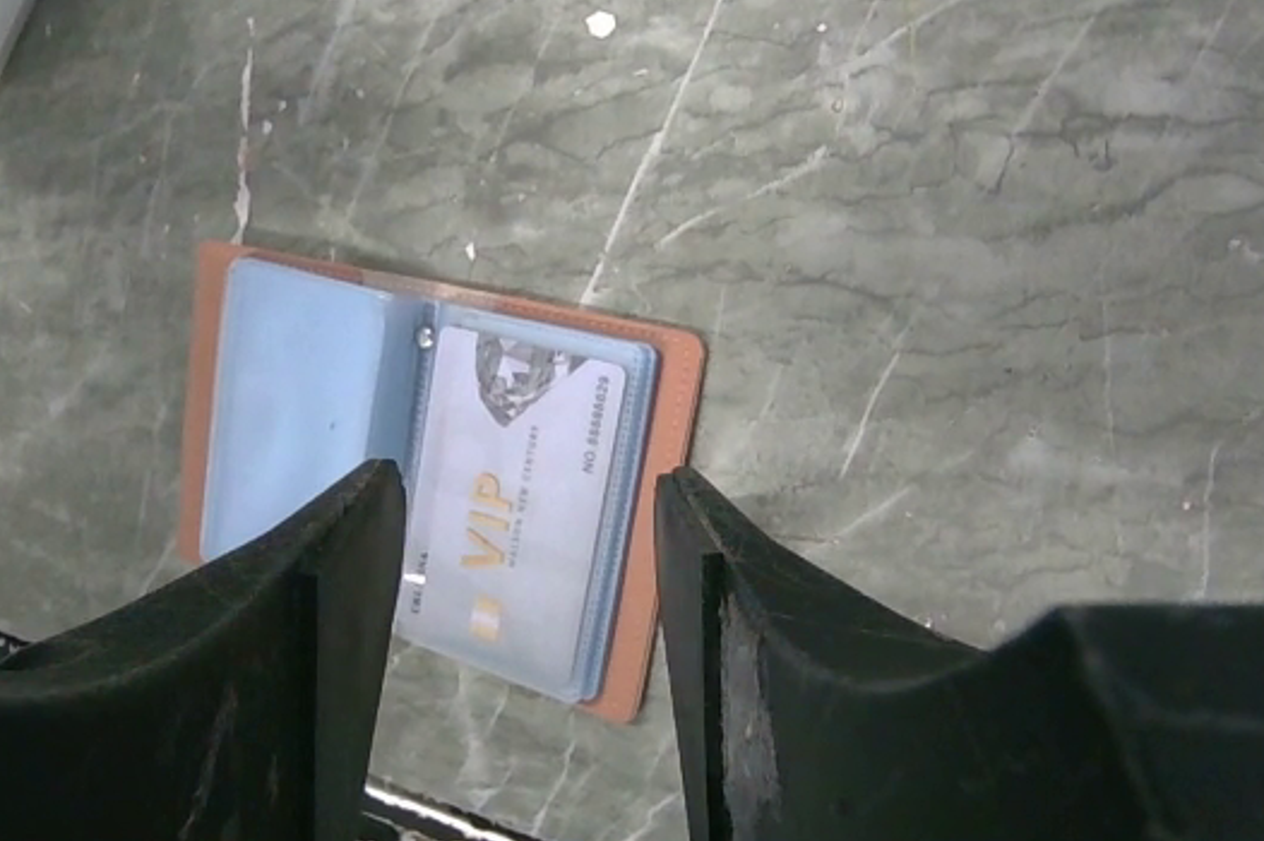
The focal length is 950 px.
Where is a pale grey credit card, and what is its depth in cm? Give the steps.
Pixel: (515, 455)
Edges: (481, 667), (533, 344)
Apparent size = √((533 - 481)² + (667 - 344)²) = 327 px
Physical size ≈ 8.9 cm
Depth = focal length · physical size / apparent size = 950 · 8.9 / 327 = 25.9 cm
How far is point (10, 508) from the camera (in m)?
0.354
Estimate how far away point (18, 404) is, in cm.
34.7
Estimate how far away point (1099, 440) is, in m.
0.198
